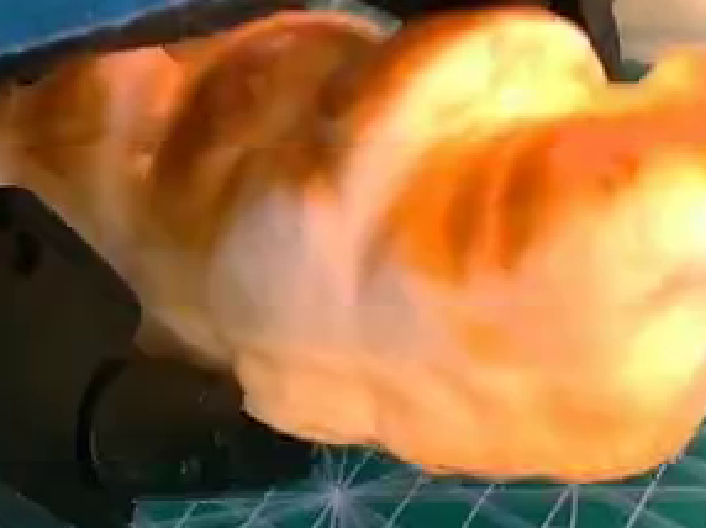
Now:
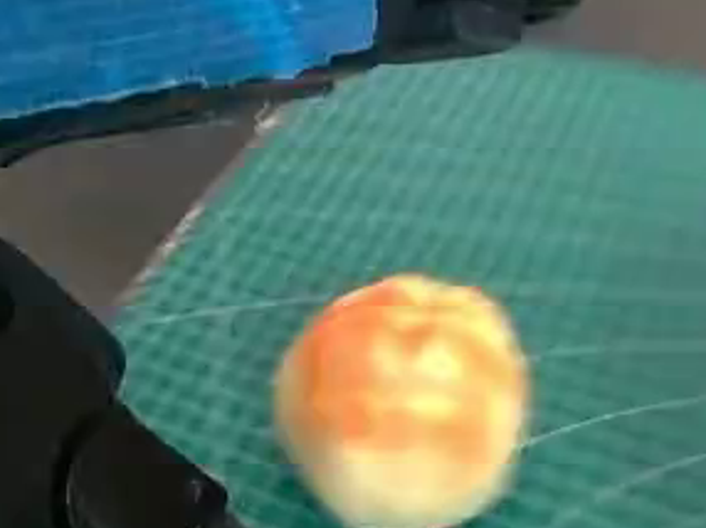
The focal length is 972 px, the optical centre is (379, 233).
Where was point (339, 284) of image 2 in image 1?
out of view
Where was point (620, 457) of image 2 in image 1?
out of view
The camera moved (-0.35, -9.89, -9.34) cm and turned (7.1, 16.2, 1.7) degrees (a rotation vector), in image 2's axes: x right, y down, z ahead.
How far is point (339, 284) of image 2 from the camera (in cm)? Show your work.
Same point in image 1: out of view, so can't triangulate
Depth by eye ≈ 35.5 cm
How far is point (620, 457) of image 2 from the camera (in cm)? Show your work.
Same point in image 1: out of view, so can't triangulate
Depth by eye ≈ 29.6 cm
